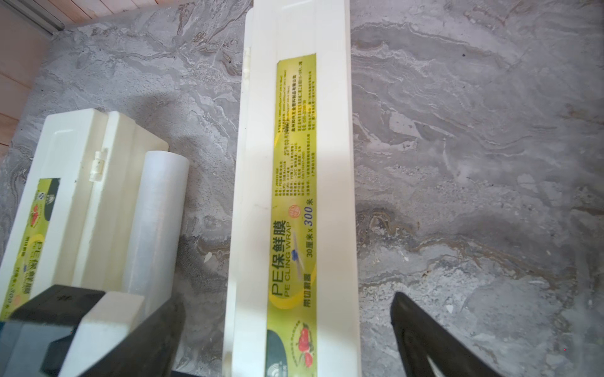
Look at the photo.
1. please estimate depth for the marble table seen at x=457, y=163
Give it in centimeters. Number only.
20.3
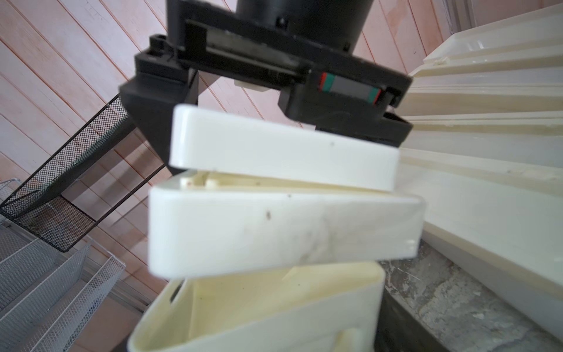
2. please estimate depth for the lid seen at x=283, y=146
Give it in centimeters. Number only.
5.3
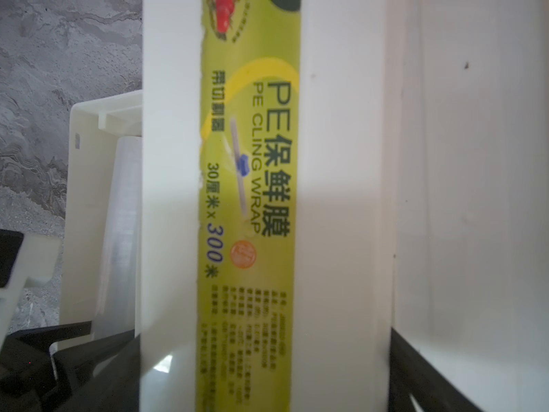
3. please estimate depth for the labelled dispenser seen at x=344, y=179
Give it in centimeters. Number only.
6.5
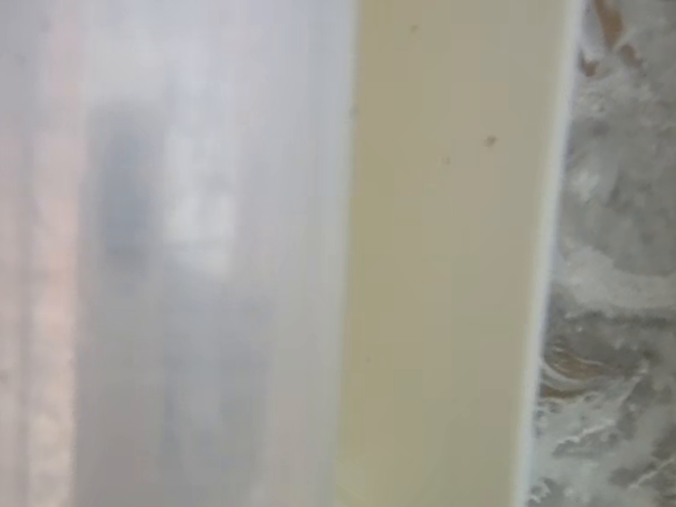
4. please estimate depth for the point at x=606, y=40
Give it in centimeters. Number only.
16.2
